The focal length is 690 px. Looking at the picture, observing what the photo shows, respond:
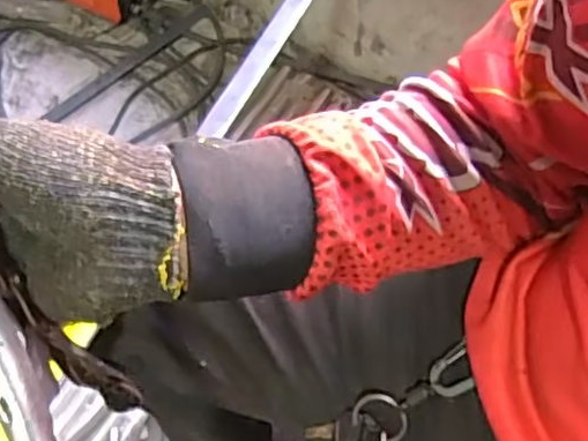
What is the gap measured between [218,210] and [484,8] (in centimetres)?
57.5

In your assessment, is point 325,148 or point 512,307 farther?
point 512,307

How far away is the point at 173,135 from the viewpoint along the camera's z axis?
1042mm

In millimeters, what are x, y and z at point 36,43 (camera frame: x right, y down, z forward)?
(-436, -299, 1106)

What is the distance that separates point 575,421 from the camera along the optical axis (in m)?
0.334

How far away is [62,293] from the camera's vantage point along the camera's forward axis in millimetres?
286

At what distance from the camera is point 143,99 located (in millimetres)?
1072

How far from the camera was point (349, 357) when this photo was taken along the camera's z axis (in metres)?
0.459

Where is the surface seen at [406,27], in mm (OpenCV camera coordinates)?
(139, -245, 878)

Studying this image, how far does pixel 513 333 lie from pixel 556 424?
4.9 cm

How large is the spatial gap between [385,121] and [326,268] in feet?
0.261

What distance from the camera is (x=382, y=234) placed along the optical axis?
332 mm

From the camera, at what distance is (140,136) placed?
3.365 ft

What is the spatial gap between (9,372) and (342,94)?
868mm

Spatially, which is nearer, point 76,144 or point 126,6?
point 76,144

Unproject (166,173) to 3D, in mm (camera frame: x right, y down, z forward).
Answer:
(-54, -20, 286)

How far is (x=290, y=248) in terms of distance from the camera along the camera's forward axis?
31.6cm

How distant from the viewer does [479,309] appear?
399mm

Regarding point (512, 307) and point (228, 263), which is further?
point (512, 307)

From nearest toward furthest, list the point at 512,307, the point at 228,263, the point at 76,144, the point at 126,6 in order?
the point at 76,144
the point at 228,263
the point at 512,307
the point at 126,6

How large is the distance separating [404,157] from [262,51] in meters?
0.286

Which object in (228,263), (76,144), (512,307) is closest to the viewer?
(76,144)

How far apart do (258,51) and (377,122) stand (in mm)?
269
